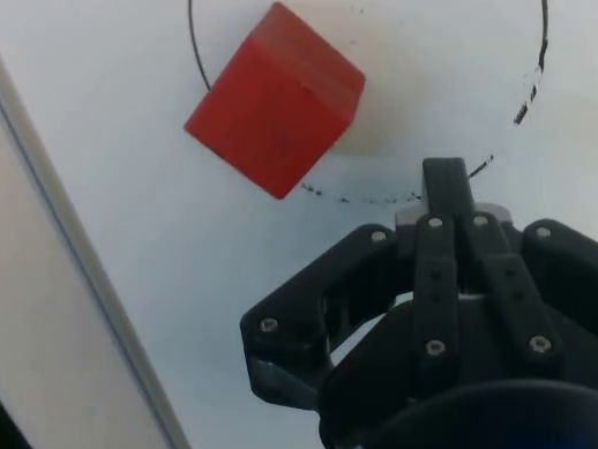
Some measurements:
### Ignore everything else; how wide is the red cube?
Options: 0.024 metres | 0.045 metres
0.045 metres

